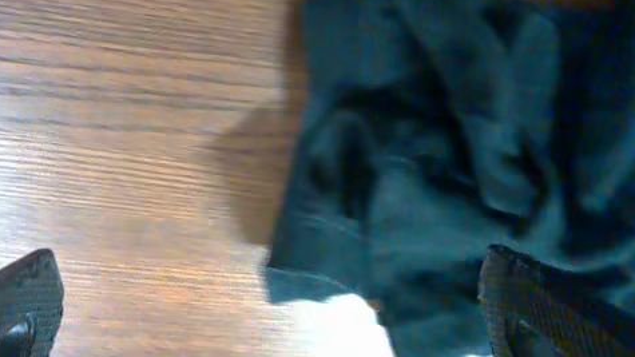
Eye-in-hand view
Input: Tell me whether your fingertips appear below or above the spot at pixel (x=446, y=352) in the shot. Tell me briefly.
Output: The fingertips appear above the spot at pixel (x=446, y=352) in the shot.
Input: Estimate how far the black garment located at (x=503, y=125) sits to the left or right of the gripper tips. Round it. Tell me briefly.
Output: My estimate is 7 cm to the right.
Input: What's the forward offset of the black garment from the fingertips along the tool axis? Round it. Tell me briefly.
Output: About 5 cm, forward only.
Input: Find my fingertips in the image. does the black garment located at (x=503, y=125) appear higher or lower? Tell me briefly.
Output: In the image, the black garment located at (x=503, y=125) appears higher than the fingertips.
